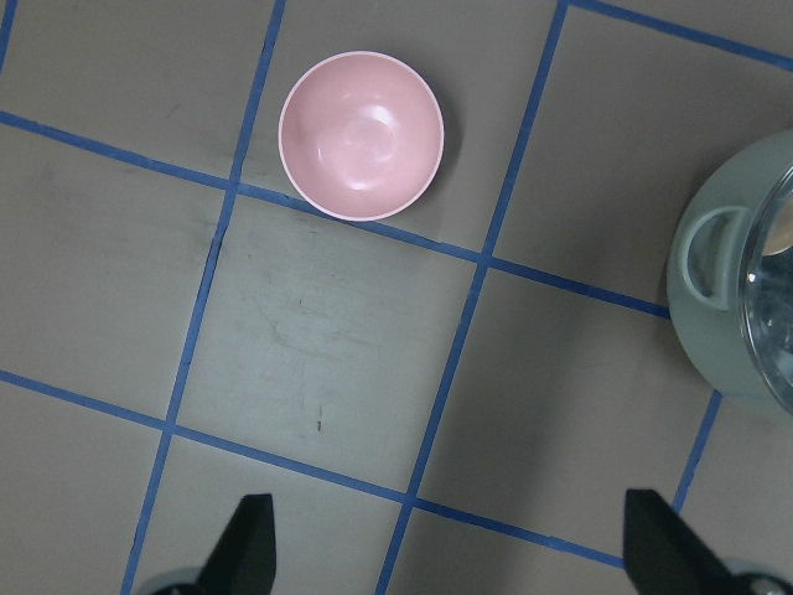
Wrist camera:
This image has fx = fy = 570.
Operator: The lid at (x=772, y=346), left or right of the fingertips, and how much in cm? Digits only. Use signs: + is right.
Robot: +25.1
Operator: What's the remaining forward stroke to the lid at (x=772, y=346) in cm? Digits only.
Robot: 24.5
